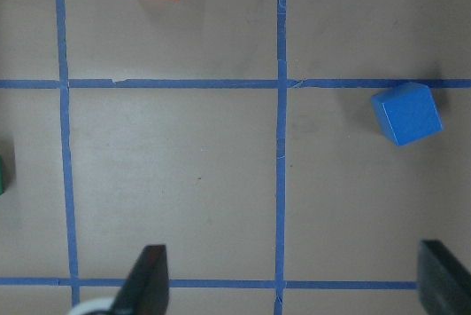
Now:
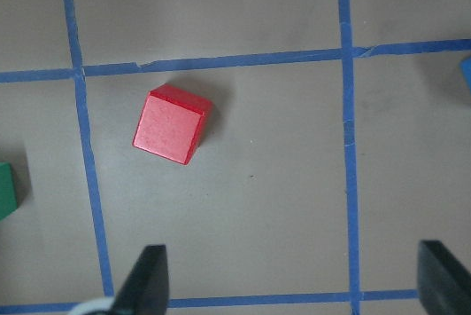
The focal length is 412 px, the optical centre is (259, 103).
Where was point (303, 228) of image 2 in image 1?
[240, 224]
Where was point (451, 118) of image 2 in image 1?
[362, 141]
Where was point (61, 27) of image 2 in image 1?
[53, 47]
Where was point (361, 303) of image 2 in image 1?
[284, 290]
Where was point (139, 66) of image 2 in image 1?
[114, 82]
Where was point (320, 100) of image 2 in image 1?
[258, 120]
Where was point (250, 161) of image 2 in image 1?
[200, 165]
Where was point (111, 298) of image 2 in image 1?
[75, 276]
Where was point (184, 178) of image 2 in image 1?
[144, 177]
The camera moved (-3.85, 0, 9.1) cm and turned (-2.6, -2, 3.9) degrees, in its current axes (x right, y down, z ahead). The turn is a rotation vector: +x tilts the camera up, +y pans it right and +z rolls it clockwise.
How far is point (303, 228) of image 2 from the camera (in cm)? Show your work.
In image 1: (240, 224)
Lens distortion: small
Without the rotation = (240, 224) rotated by (2.6, 2, -3.9) degrees = (262, 204)
Shift in x = 262 - 303 = -41 px
Pixels from centre = 262 - 259 = 3 px
Depth = (focal length · move right - pixels from centre · move ahead) / shift = (412 · (-3.85) - 3 · 9.1) / (-41) = (-1586.2 - 27.3) / (-41) = -1613.5 / (-41) = 39.4 cm
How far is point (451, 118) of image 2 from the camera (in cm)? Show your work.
In image 1: (362, 141)
Lens distortion: small
Without the rotation = (362, 141) rotated by (2.6, 2, -3.9) degrees = (379, 115)
Shift in x = 379 - 451 = -72 px
Pixels from centre = 379 - 259 = 120 px
Depth = (focal length · move right - pixels from centre · move ahead) / shift = (412 · (-3.85) - 120 · 9.1) / (-72) = (-1586.2 - 1092) / (-72) = -2678.2 / (-72) = 37.2 cm
